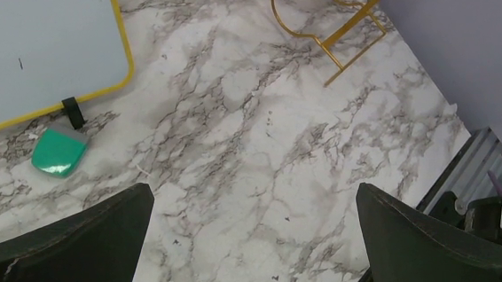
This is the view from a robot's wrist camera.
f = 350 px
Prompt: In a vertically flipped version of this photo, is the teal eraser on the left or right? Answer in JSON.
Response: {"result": "left"}

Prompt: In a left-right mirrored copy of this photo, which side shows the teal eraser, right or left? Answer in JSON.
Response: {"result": "right"}

